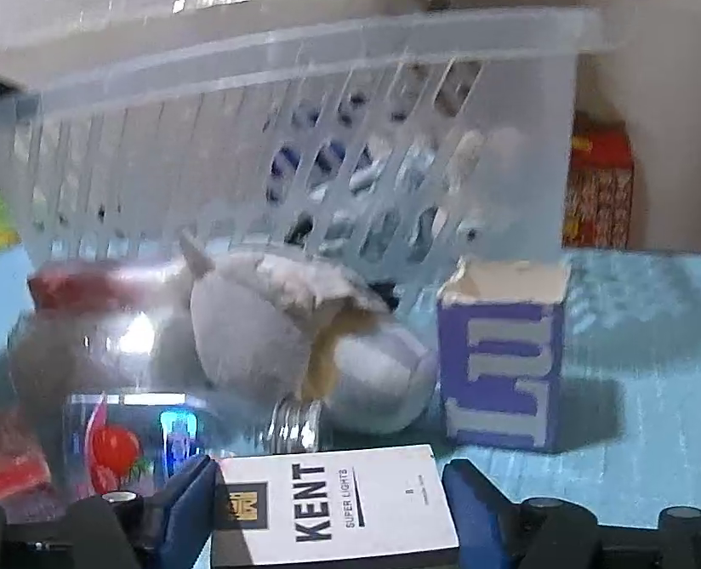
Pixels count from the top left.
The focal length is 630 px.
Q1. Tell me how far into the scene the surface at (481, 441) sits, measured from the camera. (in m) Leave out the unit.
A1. 0.190

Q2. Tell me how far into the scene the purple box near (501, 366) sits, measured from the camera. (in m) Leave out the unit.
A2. 0.177

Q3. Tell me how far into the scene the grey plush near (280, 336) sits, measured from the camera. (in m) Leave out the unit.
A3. 0.177

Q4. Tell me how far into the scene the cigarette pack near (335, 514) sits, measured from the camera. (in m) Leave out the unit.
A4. 0.117

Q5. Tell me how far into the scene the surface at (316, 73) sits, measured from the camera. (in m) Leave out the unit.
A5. 0.181

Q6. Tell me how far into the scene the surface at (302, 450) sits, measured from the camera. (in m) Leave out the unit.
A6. 0.166

